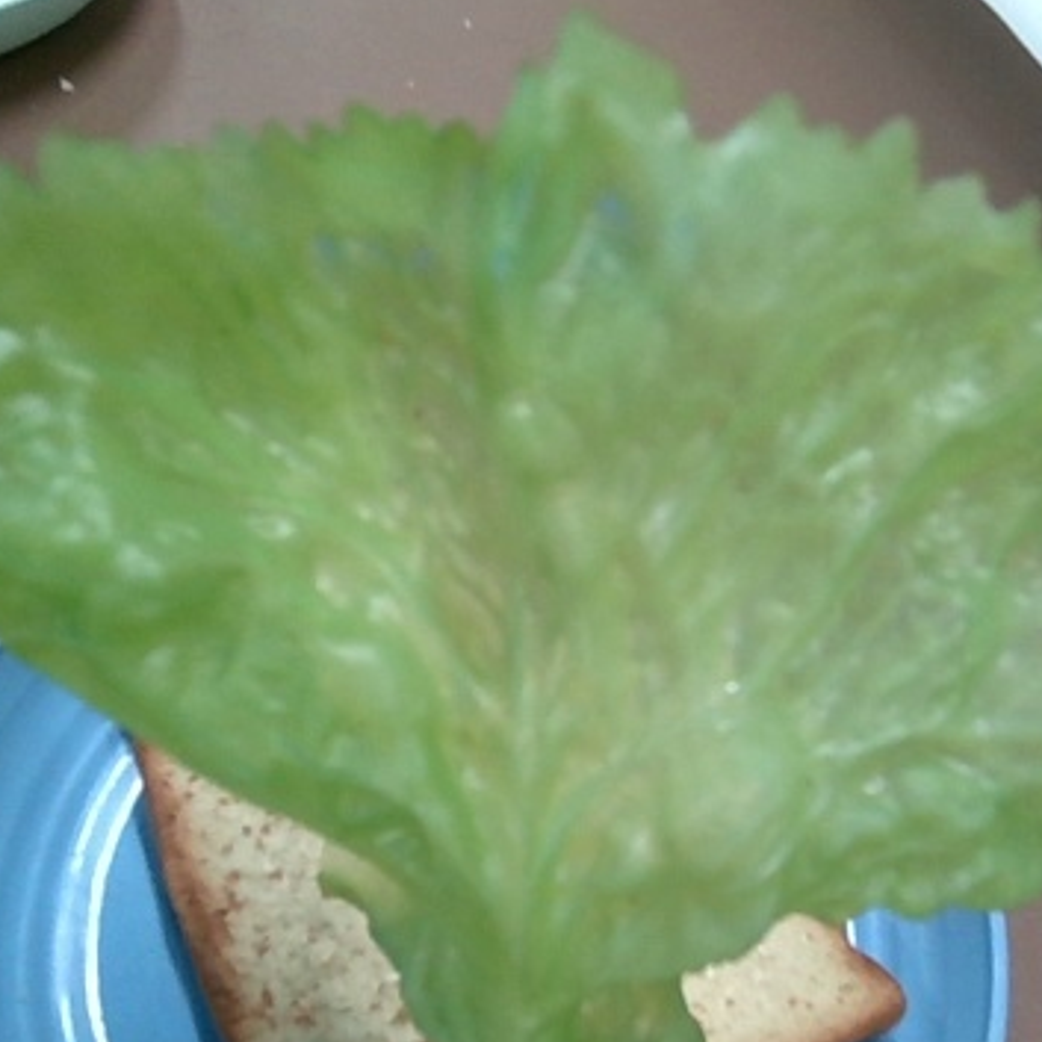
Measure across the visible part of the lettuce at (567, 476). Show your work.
True span ≈ 13.1 cm
Edges: (222, 136), (1002, 905)
Apparent span = √((1002 - 222)² + (905 - 136)²) = 1095 px
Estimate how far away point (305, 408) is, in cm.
12.1
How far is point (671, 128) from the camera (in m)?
0.126
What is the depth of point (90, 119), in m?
0.320
